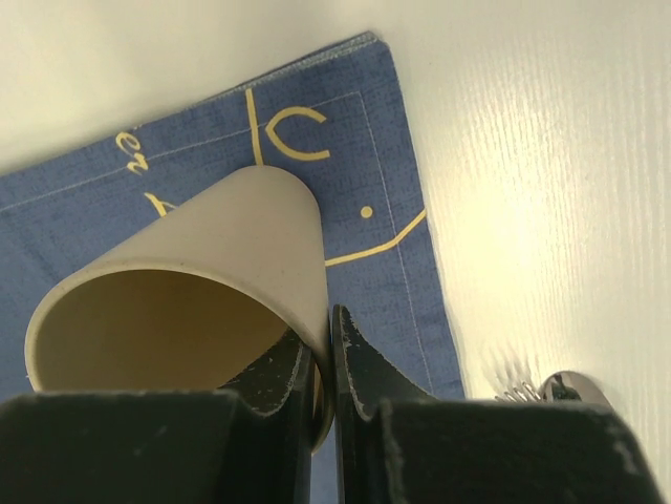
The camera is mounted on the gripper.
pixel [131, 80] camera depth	23.0 cm
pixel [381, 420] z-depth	3.3 cm
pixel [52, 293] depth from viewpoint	10.6 cm
